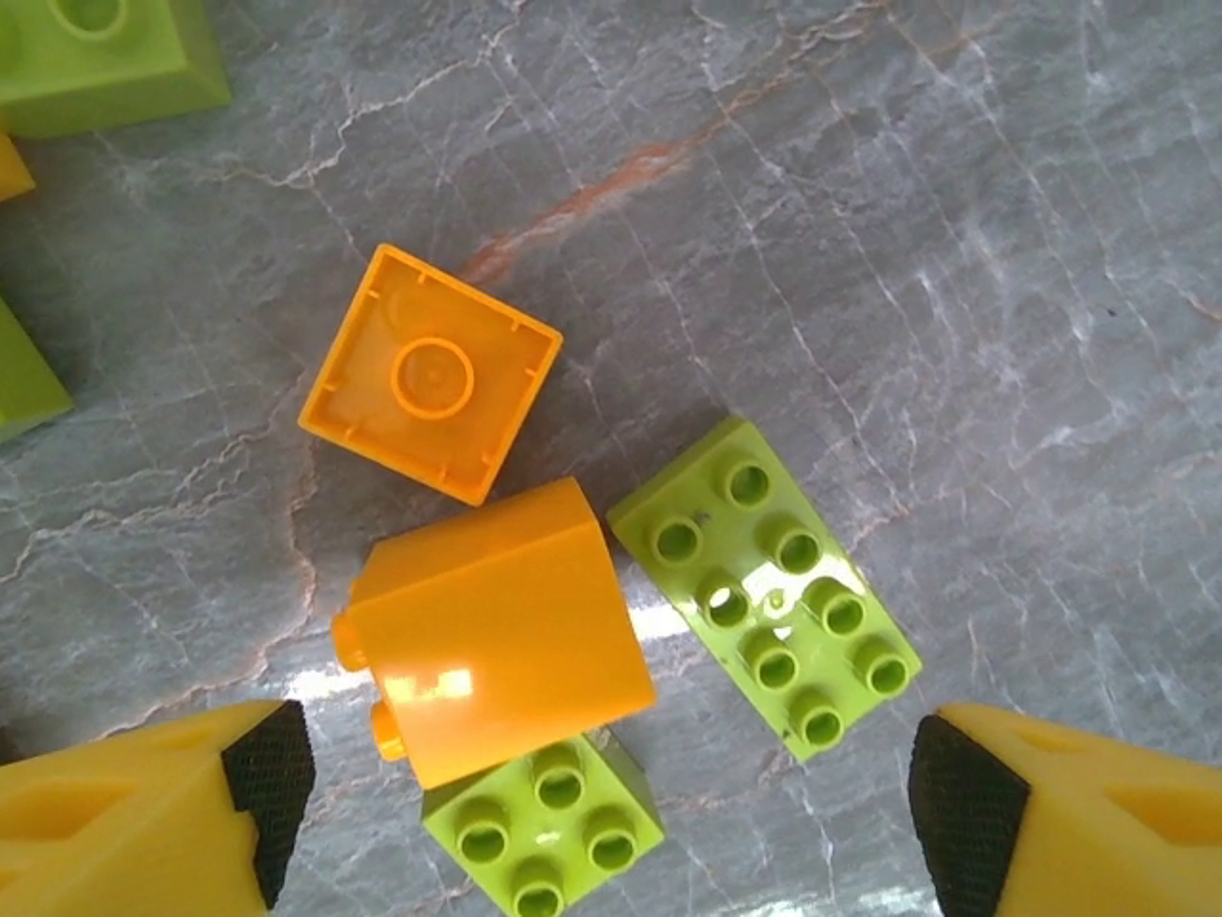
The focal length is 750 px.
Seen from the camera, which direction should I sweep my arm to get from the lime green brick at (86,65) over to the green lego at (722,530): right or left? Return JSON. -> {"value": "right"}
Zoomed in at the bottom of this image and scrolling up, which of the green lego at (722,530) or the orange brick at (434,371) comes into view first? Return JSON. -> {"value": "the green lego"}
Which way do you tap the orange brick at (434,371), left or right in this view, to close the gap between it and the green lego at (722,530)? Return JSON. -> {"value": "right"}
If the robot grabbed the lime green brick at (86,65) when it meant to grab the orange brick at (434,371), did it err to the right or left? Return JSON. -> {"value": "left"}
